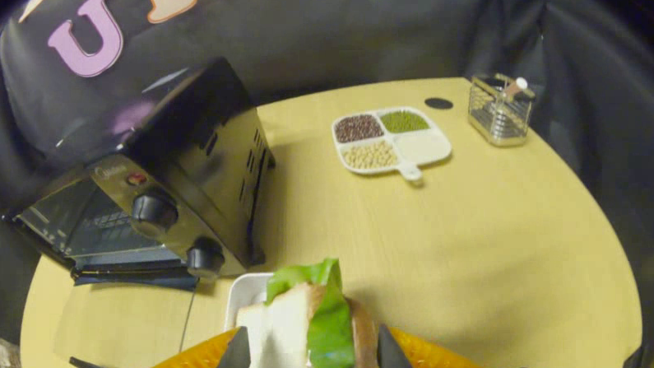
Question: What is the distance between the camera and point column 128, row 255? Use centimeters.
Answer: About 25cm.

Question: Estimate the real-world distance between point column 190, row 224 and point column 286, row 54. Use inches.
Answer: About 19in.

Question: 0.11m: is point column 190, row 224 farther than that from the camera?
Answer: Yes.

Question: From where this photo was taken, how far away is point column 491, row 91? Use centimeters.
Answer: About 29cm.

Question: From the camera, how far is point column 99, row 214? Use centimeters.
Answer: About 32cm.

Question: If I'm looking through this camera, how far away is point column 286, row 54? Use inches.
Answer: About 20in.

